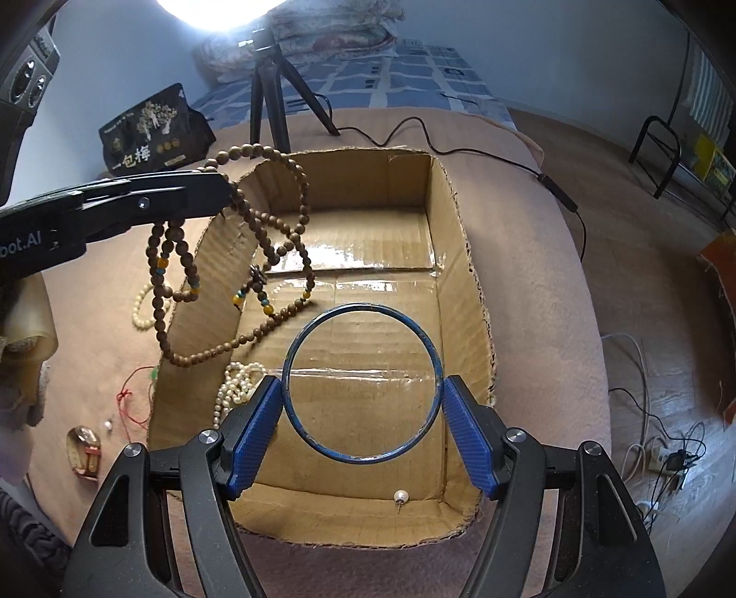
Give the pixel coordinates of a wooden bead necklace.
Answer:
[272,258]

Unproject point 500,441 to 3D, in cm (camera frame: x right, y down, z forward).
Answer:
(4.0, 4.0, 6.9)

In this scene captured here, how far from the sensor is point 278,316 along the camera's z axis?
0.665ft

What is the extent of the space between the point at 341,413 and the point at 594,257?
83.4 centimetres

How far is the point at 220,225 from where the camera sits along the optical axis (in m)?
0.196

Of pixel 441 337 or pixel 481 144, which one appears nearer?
pixel 441 337

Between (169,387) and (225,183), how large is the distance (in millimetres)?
120

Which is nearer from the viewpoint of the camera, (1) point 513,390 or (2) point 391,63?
(1) point 513,390

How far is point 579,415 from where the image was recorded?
0.514 feet

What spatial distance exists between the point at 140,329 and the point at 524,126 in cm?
154.7

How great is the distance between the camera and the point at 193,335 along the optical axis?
0.534 feet

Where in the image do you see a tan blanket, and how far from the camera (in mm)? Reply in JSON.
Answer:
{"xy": [528, 239], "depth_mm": 239}

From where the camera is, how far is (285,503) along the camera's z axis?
0.128 m

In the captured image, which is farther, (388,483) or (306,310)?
(306,310)

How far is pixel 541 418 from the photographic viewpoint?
16.0 centimetres

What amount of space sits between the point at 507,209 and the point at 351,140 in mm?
227

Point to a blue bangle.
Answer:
(362, 383)

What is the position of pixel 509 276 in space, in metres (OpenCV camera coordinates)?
(0.127, -0.025, 0.219)

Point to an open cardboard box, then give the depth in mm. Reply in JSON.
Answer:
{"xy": [459, 258], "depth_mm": 161}

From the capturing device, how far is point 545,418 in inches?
6.29

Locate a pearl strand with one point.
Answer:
(234, 387)

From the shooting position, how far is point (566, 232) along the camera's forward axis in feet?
0.809
